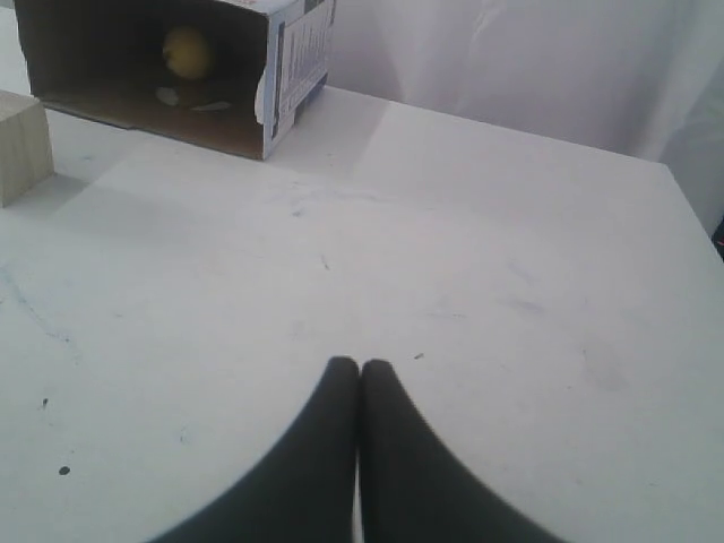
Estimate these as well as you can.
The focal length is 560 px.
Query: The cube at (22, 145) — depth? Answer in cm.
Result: roughly 42 cm
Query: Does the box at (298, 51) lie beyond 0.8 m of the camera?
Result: nope
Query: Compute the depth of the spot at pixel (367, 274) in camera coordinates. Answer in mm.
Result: roughly 420 mm
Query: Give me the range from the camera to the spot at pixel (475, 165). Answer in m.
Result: roughly 0.60 m
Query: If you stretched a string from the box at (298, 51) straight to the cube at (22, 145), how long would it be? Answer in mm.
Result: roughly 253 mm
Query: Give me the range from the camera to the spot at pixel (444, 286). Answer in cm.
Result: roughly 42 cm
